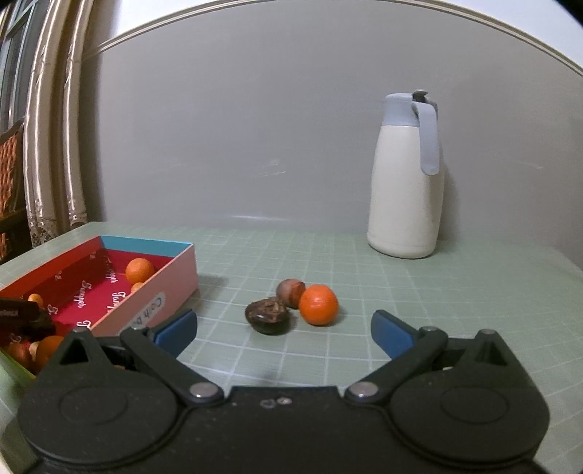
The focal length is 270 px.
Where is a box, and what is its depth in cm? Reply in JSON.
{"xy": [83, 287], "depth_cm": 29.5}
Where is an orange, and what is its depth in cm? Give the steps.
Pixel: (319, 302)
Edges: (318, 284), (318, 325)
Size in the image = 325 - 284 = 41 px
True size ~ 3.9 cm
Depth = focal length * true size / size in the image = 270 * 3.9 / 41 = 25.7 cm
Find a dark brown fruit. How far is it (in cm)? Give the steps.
Pixel: (268, 316)
Edges: (249, 323), (288, 311)
Size in the image = sqrt((288 - 249)**2 + (323 - 311)**2) = 41 px
True size ~ 3.8 cm
Depth = focal length * true size / size in the image = 270 * 3.8 / 41 = 25.0 cm
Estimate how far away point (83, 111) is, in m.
0.570
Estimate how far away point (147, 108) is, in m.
0.546
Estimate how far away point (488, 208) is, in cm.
46.0
